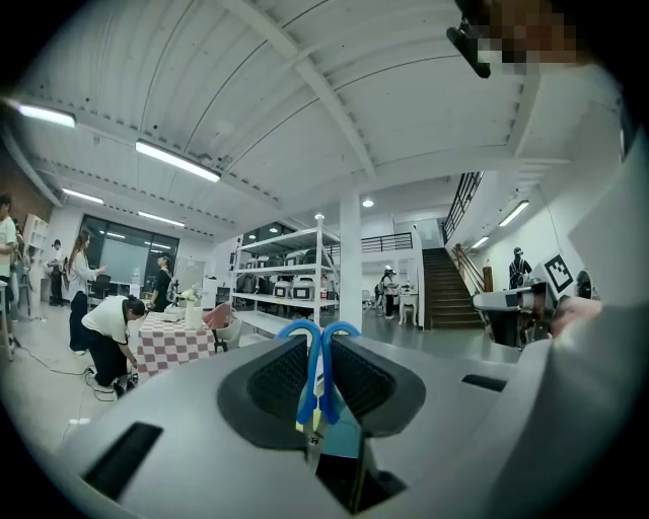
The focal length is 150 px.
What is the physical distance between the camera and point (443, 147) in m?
1.37

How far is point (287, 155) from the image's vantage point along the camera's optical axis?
70.03 inches

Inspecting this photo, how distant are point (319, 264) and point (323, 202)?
1309 millimetres

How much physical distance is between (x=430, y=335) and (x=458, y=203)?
417.2 centimetres

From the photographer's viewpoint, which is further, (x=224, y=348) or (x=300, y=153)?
(x=300, y=153)

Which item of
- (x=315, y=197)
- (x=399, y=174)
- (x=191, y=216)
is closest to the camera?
(x=399, y=174)

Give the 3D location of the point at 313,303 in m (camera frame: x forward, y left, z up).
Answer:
(1.557, 0.084, -0.468)

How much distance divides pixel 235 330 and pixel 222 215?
10.176ft

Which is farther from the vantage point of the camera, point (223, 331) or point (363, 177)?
point (363, 177)

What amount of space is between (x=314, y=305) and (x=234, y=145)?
7.137ft

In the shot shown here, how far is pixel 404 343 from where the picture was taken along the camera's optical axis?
6.951 ft

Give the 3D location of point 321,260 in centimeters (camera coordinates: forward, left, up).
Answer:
(185.3, -0.1, -1.3)

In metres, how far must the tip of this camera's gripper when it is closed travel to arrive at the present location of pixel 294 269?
1.68

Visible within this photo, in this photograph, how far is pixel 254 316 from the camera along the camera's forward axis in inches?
94.42

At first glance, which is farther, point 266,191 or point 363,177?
point 266,191

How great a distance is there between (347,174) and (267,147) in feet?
3.97

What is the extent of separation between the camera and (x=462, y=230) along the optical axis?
3446 mm

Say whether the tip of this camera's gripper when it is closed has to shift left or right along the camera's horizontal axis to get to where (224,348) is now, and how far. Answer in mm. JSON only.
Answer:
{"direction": "left", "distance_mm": 908}

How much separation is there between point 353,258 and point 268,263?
1.28 meters

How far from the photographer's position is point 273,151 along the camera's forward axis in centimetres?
169.9

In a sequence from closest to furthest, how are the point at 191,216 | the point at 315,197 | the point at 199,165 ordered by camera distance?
the point at 199,165 → the point at 315,197 → the point at 191,216

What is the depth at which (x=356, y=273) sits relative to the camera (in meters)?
1.85

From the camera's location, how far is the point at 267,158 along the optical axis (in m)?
1.81

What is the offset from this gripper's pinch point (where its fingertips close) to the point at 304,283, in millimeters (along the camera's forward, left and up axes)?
(1767, 222, -251)

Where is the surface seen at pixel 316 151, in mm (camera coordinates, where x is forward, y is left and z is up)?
(1726, 64, 1385)

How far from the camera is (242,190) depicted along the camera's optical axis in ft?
7.30

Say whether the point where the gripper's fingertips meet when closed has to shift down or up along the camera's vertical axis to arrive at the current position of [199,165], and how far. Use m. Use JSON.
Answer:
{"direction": "up", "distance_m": 1.170}
